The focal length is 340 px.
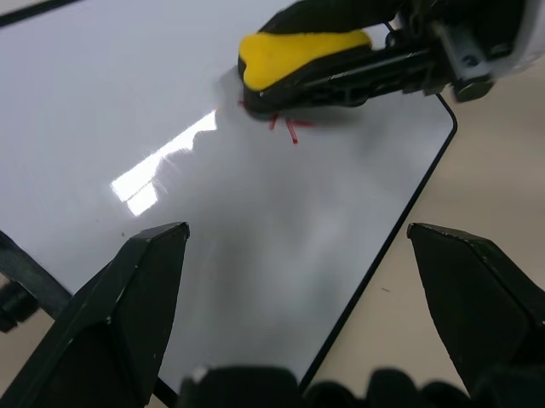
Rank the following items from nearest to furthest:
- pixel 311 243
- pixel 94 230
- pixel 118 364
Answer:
1. pixel 118 364
2. pixel 94 230
3. pixel 311 243

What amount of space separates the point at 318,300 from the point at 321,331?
0.047 feet

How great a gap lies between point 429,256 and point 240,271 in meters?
0.079

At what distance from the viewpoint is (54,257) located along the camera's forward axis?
111mm

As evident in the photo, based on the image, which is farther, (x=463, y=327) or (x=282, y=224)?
(x=282, y=224)

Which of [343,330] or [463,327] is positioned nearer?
[463,327]

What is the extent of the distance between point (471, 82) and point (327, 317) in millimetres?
118

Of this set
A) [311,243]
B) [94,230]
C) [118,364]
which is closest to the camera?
[118,364]

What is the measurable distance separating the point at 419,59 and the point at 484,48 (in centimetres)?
2.5

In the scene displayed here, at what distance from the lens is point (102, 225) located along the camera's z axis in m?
0.123

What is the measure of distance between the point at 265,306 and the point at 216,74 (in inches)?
4.52

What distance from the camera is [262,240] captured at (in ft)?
0.512

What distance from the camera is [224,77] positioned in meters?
0.169

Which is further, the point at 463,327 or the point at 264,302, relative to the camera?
the point at 264,302

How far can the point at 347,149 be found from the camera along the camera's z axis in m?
0.192

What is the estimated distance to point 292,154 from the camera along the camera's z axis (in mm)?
175

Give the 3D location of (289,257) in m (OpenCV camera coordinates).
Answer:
(0.008, 0.025, 0.161)

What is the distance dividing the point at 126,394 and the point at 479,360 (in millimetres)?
74

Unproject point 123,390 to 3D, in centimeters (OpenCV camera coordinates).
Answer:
(-2.9, 3.7, 6.5)

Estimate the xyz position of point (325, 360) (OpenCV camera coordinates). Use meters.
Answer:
(0.025, 0.073, 0.156)

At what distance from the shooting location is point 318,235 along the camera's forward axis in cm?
17.1

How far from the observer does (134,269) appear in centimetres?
6.7

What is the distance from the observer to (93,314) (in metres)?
0.059
